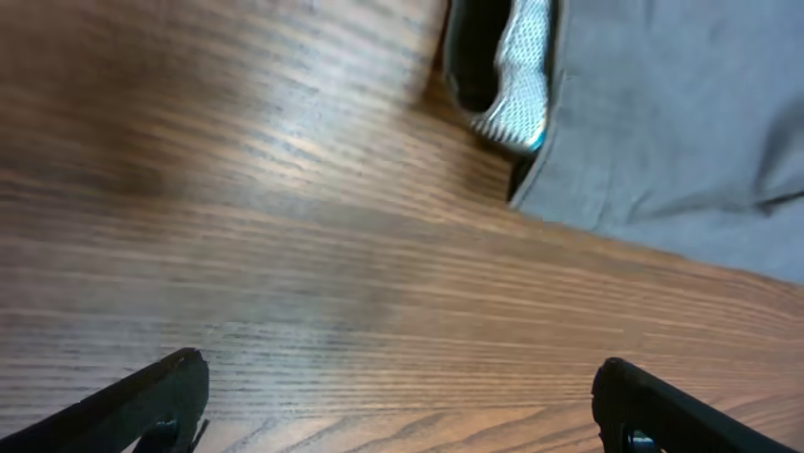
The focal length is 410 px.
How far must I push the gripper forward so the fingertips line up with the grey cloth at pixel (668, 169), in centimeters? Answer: 12.4
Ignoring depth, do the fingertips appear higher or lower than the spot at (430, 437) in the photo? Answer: higher
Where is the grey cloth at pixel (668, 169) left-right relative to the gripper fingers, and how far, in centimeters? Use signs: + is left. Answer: -13.3
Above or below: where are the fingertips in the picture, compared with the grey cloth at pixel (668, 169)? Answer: below
